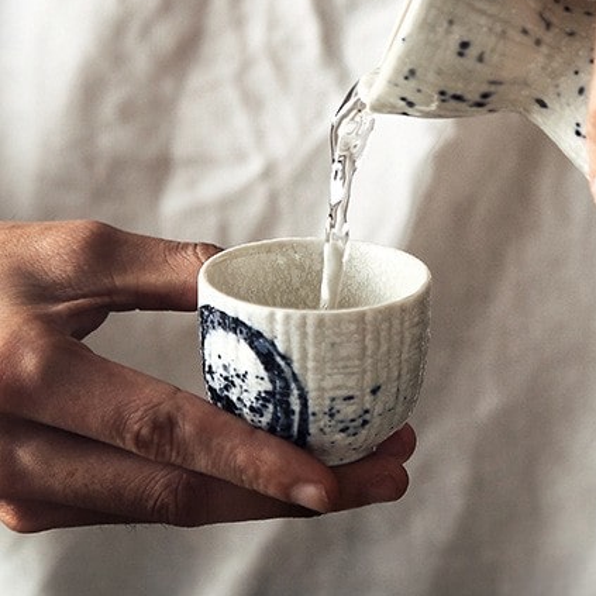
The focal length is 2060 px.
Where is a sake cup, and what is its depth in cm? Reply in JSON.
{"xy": [312, 343], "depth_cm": 45.7}
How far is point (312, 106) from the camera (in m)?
0.61
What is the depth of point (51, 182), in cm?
61.9
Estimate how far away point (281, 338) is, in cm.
45.7
